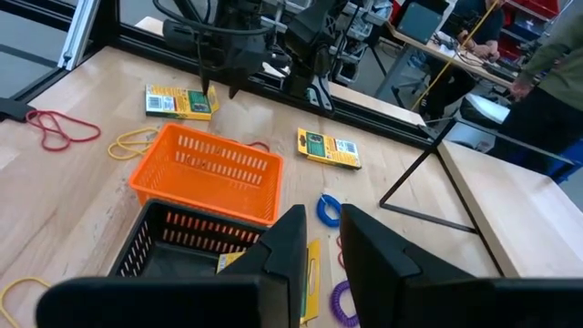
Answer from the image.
Q1. I'm curious how long the box at pixel (329, 150) is. I need it in centimetres. Use a full sentence.
A1. The maximum extent of the box at pixel (329, 150) is roughly 11.7cm.

Q2. How far is the box at pixel (329, 150) to the orange tray at pixel (201, 171)? I need it in centimetres. Use a full sentence.
A2. Taking depth into account, the box at pixel (329, 150) and the orange tray at pixel (201, 171) are 23.2cm apart.

Q3. Which is at a greater distance from the camera, the orange tray at pixel (201, 171) or the purple coil at pixel (339, 312)? Use a full sentence.
A3. When the orange tray at pixel (201, 171) and the purple coil at pixel (339, 312) are compared by camera distance, the farther is the orange tray.

